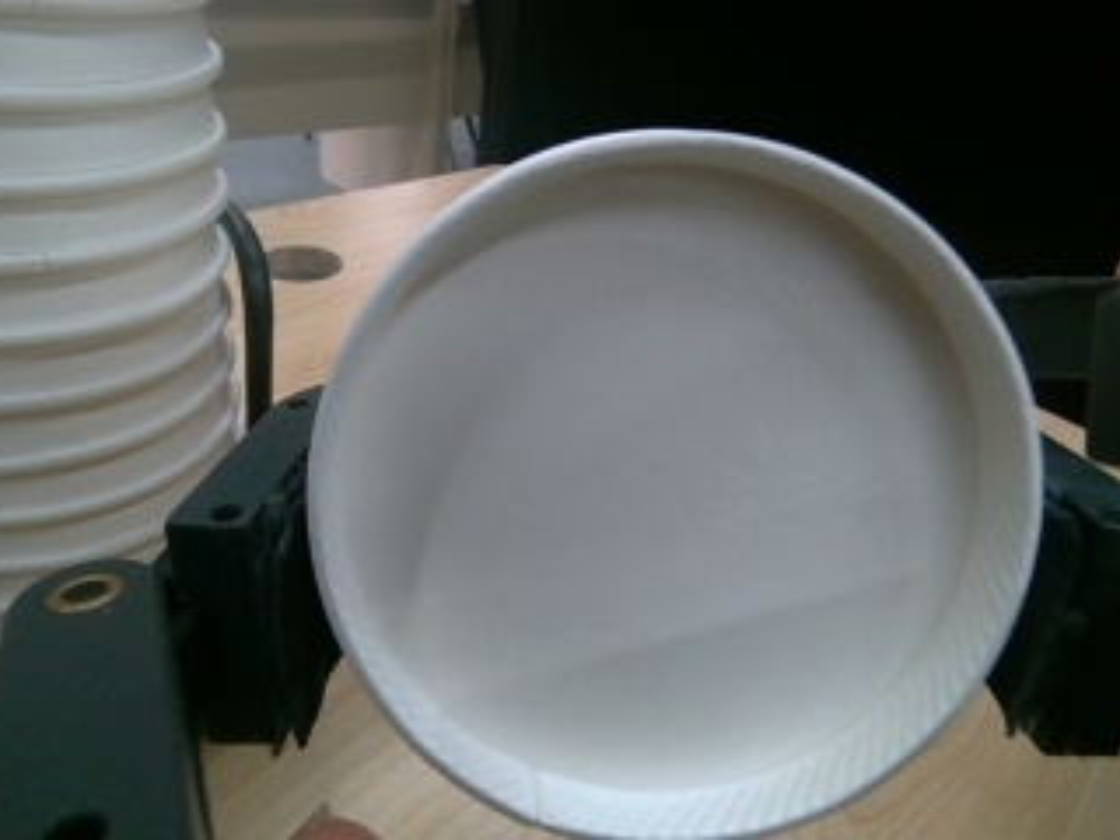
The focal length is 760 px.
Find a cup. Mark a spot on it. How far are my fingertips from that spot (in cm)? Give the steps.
Where the fingertips would meet: at (618, 463), depth ≈ 11.2 cm
Cup: at (673, 470), depth ≈ 8.0 cm
Ahead = object depth - fingertip depth = 8.0 - 11.2 = -3.2 cm
Right of the fingertips ≈ 0.3 cm
Down from the fingertips ≈ -0.1 cm
Distance = √(ahead² + right² + down²) = √((-3.2)² + 0.3² + (-0.1)²) = 3.2 cm
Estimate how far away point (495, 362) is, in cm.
7.8
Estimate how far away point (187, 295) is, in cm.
15.6
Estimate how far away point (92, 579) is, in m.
0.071
